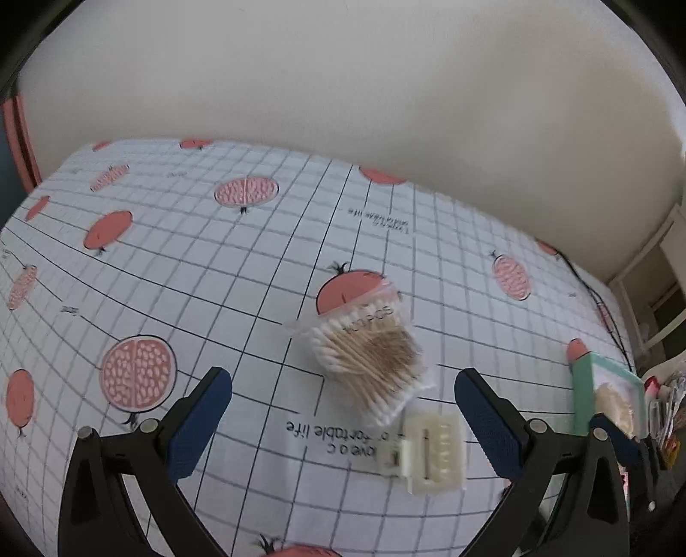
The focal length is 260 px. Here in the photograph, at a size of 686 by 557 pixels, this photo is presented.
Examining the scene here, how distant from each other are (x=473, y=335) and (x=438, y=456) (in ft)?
0.399

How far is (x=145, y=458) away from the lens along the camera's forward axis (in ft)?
0.151

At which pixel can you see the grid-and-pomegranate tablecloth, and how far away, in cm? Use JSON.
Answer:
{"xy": [215, 274], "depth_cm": 19.8}

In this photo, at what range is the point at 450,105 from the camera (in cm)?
28.8

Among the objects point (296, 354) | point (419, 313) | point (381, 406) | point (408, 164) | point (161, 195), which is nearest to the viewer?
point (381, 406)

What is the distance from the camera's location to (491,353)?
20.5cm

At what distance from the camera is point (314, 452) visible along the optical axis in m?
0.142

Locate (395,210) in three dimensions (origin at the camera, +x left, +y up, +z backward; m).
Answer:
(-0.062, 0.097, -0.287)

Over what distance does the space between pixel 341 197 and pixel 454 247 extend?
0.138 m

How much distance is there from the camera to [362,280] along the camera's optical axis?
222 millimetres

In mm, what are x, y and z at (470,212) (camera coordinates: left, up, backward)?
(-179, 115, -323)

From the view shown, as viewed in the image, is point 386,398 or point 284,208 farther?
point 284,208

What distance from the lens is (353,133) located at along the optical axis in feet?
1.181

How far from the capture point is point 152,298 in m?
0.175

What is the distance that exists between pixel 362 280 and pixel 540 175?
0.390 metres

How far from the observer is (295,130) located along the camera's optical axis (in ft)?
1.209

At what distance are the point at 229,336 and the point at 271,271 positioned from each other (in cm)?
6.6
